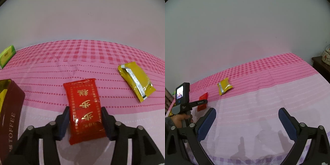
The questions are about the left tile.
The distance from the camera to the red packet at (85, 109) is 11 centimetres.
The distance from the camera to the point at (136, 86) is 14 centimetres.
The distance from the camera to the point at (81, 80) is 15 centimetres.
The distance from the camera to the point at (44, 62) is 21 centimetres.
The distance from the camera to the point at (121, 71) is 17 centimetres.
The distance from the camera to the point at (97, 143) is 9 centimetres.
